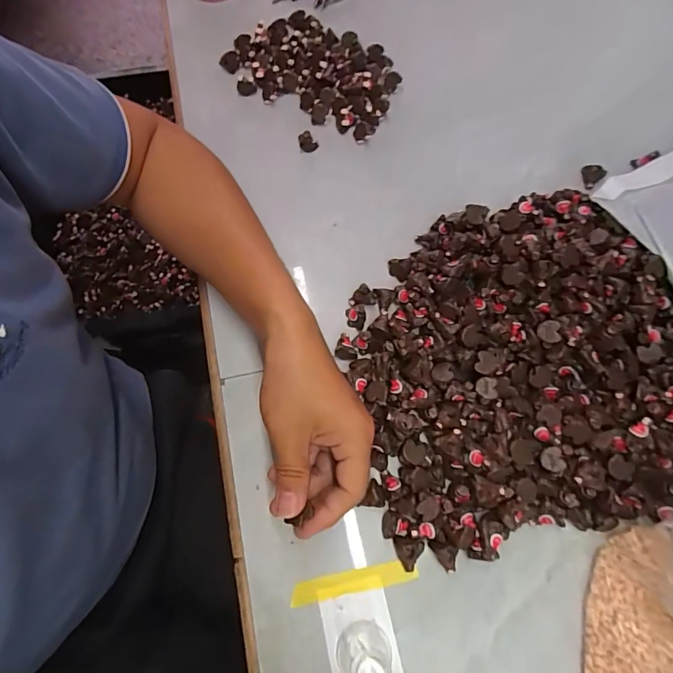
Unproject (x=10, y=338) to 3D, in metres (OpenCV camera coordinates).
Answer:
(-0.178, 0.000, 0.226)

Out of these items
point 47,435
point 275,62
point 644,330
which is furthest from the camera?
point 275,62

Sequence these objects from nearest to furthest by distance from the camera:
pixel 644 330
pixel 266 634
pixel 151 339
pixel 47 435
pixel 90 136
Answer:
pixel 47 435 → pixel 90 136 → pixel 266 634 → pixel 644 330 → pixel 151 339

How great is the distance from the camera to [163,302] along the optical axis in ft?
2.10

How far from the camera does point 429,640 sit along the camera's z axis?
342 mm

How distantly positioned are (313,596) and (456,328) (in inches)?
9.31

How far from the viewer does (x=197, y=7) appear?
19.73 inches

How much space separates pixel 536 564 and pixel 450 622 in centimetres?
7.8

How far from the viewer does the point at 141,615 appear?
432 mm

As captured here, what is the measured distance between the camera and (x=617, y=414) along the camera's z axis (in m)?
0.37

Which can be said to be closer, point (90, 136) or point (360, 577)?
point (90, 136)

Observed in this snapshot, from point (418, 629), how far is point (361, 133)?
44.3 centimetres

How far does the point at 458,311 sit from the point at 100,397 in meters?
0.29

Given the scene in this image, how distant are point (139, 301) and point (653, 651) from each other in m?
0.65

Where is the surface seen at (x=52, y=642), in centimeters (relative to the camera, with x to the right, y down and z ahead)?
(-22.7, 24.0, 35.0)

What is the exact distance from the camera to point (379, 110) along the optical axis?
0.46m

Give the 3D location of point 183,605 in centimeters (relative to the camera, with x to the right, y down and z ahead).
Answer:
(-15.5, 26.5, 44.7)

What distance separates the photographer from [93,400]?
310 mm

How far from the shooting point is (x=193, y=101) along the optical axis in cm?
47.3

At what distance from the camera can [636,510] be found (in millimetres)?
362

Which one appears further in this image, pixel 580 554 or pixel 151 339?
pixel 151 339

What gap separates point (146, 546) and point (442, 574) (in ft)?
1.02

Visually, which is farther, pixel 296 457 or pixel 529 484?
pixel 529 484
